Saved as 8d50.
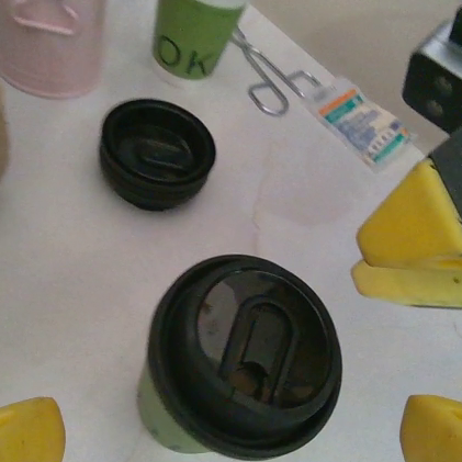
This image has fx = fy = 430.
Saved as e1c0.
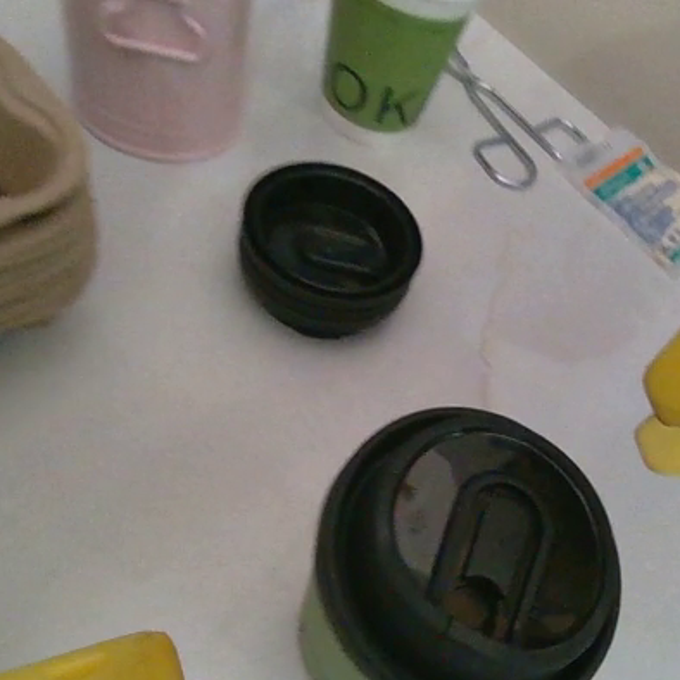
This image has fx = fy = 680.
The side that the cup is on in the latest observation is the left.
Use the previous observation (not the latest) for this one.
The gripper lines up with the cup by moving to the left.
